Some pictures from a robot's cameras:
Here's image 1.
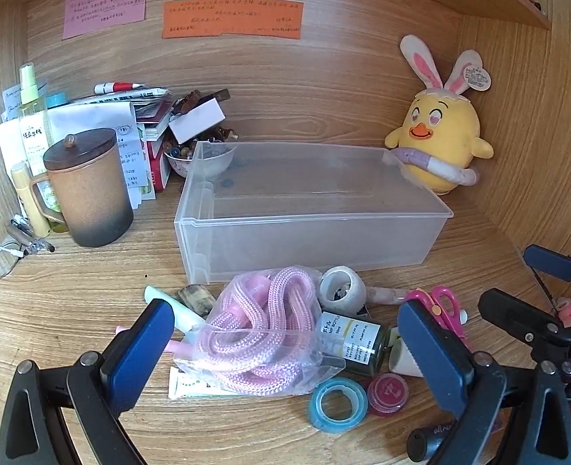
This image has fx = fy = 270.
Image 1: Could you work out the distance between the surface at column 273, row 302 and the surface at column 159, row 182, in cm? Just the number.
24.4
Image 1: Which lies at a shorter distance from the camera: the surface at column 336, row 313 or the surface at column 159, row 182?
surface at column 336, row 313
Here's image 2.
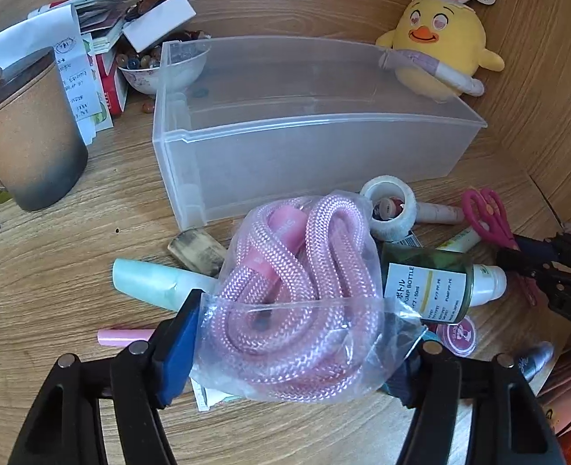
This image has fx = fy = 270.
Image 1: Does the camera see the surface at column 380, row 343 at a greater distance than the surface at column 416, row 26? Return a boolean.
False
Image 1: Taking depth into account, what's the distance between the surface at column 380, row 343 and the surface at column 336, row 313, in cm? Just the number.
4.4
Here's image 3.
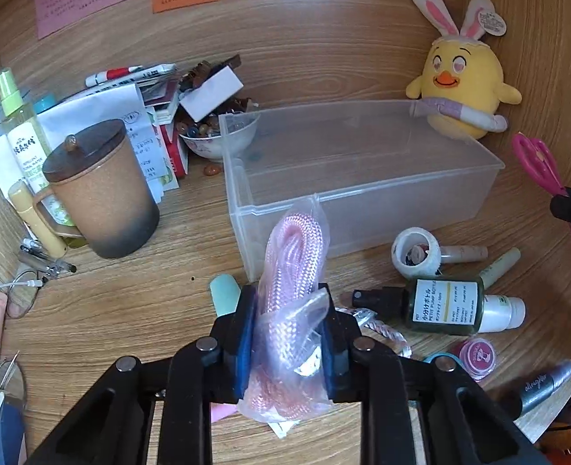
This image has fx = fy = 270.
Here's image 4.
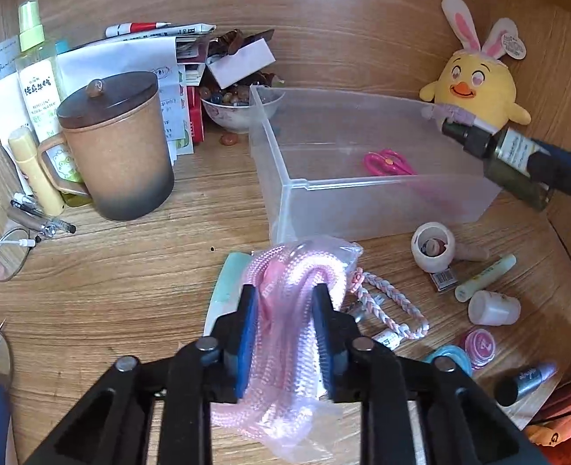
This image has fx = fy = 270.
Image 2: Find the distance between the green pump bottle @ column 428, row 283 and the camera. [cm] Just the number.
11.3
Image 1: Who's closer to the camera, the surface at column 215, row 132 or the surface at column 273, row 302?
surface at column 273, row 302
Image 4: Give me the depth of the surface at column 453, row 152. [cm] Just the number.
29.1
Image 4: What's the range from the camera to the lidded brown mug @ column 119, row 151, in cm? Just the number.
16.7
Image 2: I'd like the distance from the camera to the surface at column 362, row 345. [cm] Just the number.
8.6
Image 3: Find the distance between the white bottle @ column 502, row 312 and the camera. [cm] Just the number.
14.3
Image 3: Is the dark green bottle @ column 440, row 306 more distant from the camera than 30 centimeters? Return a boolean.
False
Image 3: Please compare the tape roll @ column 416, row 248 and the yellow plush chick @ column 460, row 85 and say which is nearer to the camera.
tape roll
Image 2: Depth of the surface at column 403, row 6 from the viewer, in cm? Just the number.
30.1
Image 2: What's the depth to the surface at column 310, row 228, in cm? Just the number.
12.9
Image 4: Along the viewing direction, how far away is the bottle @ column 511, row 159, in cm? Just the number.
11.9
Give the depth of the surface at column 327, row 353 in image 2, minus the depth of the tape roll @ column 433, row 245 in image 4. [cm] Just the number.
-11.6
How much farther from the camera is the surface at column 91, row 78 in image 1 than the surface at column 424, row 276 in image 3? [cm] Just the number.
12.1
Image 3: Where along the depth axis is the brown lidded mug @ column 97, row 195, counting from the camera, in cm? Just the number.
18.2
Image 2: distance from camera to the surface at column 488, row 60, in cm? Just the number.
23.0
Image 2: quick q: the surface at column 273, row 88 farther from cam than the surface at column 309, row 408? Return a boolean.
True
